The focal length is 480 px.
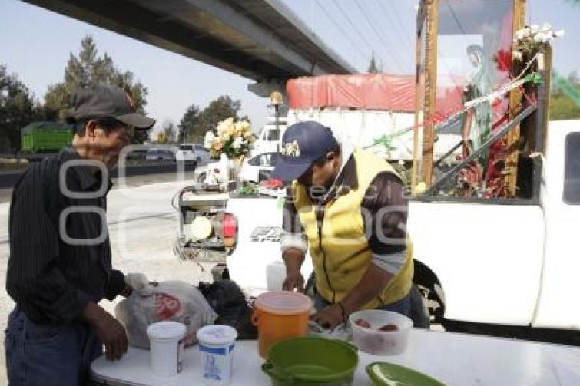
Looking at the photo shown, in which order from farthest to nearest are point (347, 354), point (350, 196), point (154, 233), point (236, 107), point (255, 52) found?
point (236, 107), point (255, 52), point (154, 233), point (350, 196), point (347, 354)

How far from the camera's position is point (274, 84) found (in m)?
42.2

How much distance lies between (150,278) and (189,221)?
110 centimetres

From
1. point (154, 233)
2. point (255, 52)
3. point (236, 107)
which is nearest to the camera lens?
point (154, 233)

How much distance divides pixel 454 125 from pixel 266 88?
37.5 metres

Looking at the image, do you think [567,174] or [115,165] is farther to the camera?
[567,174]

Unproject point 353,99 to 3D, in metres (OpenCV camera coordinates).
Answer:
(2.24, -3.30, 16.97)

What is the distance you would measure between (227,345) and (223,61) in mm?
34294

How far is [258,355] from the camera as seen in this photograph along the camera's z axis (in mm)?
1923

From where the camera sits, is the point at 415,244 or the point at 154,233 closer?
the point at 415,244

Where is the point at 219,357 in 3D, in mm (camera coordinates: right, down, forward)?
(-253, 587, 1688)

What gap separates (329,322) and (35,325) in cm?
118

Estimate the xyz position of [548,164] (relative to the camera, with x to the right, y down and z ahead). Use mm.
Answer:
(1884, -206, 3536)

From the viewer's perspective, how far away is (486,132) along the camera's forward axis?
185 inches

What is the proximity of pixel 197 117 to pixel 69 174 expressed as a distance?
61.8 m

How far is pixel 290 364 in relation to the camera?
177 centimetres

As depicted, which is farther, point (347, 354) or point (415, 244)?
point (415, 244)

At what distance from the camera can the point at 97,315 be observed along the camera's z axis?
5.82 ft

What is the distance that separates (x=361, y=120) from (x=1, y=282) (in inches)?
524

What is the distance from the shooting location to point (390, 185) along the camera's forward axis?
220cm

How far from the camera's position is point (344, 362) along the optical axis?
5.73ft

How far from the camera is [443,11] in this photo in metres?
5.07

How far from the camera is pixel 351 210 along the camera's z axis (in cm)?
221
